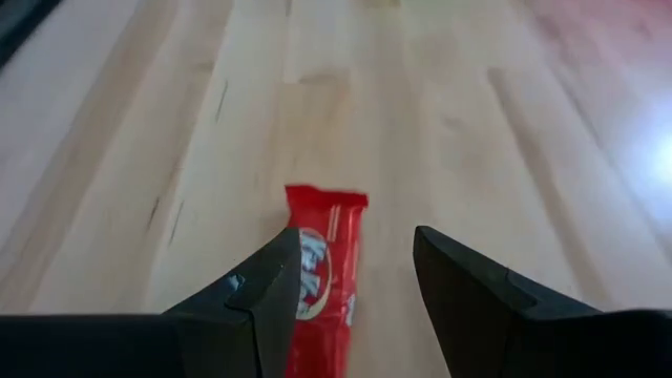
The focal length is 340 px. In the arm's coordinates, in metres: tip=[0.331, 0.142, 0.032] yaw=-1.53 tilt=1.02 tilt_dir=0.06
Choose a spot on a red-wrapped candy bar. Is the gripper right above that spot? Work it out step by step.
Red-wrapped candy bar: pixel (328, 252)
Spot straight below the gripper: (364, 292)
Gap right in the picture ≈ -0.014 m
Gap up in the picture ≈ 0.011 m
Picture right, in the arm's axes = (cos(yaw), sin(yaw)) = (cos(-1.53), sin(-1.53)) = (0.041, -0.999)
Picture up, in the arm's axes = (-sin(yaw), cos(yaw)) = (0.999, 0.041)
Move = gap right * picture right + gap up * picture up = -0.014 * (0.041, -0.999) + 0.011 * (0.999, 0.041) = (0.010, 0.014) m
Goal = tip + move = (0.331, 0.142) + (0.010, 0.014) = (0.341, 0.156) m
Distance to move = sqrt(0.010^2 + 0.014^2) = 0.017 m
Lined up (within 0.02 m)? 0.017 < 0.02, so yes
